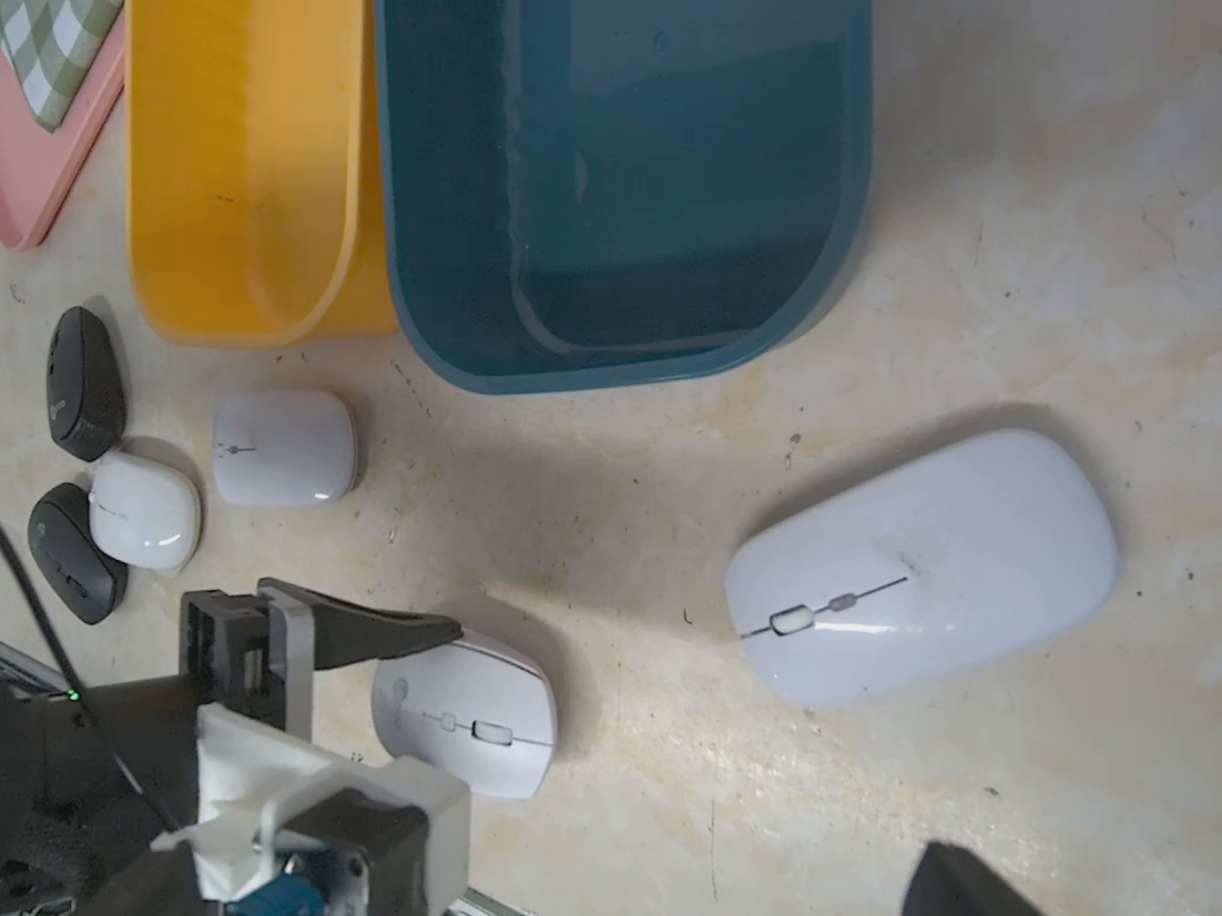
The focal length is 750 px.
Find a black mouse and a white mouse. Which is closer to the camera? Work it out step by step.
Black mouse: pixel (83, 577), depth ≈ 48.0 cm
White mouse: pixel (956, 558), depth ≈ 21.2 cm
Depths: 21.2 < 48.0
Closer: white mouse
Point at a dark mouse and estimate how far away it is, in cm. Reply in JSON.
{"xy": [83, 392], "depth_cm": 46.4}
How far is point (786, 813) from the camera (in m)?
0.262
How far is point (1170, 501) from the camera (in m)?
0.202
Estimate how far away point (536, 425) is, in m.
0.312
